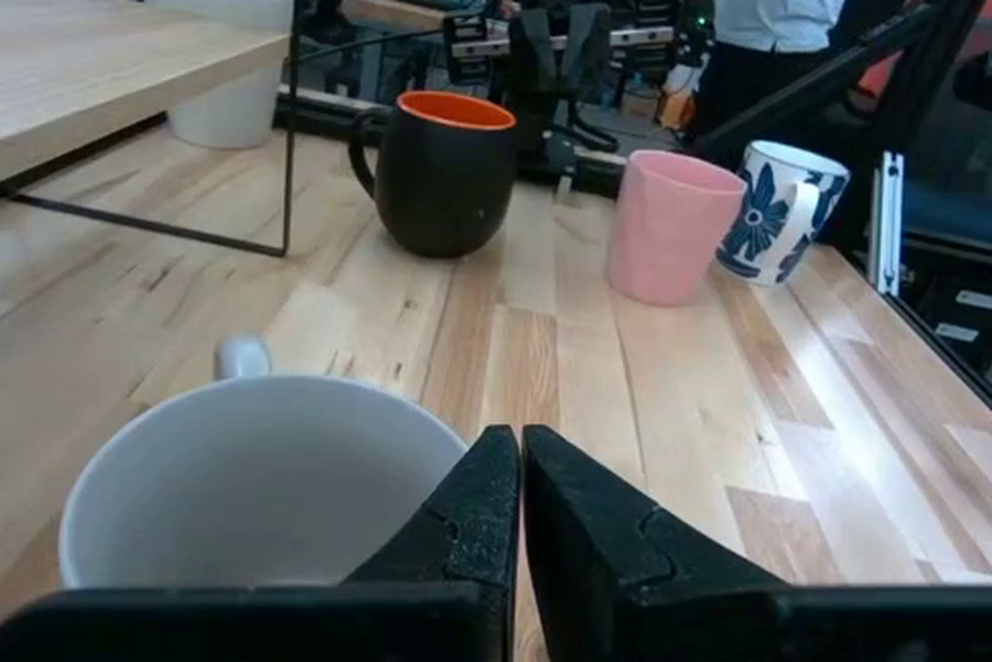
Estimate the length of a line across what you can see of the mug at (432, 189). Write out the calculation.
True size ~ 13.0 cm
Edges: (432, 92), (432, 256)
Apparent size = 256 - 92 = 164 px
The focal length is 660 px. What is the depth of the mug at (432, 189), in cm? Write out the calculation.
Depth = focal length * true size / apparent size = 660 * 13.0 / 164 = 52.3 cm
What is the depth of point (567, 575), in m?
0.08
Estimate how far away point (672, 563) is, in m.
0.06
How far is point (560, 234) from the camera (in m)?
0.66
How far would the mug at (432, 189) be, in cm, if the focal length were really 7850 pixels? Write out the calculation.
Depth = focal length * true size / apparent size = 7850 * 13.0 / 164 = 622.3 cm
